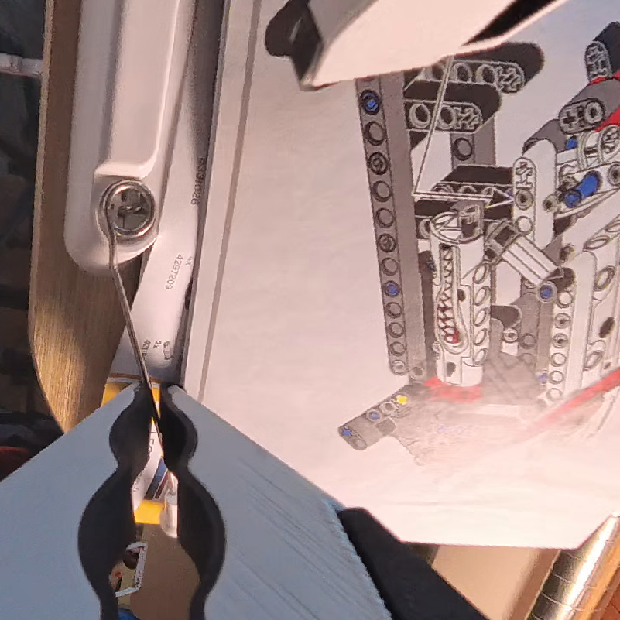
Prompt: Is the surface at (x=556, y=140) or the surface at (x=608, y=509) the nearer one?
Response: surface at (x=556, y=140)

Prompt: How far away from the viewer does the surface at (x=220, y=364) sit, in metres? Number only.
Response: 0.138

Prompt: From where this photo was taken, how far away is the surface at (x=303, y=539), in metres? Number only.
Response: 0.088

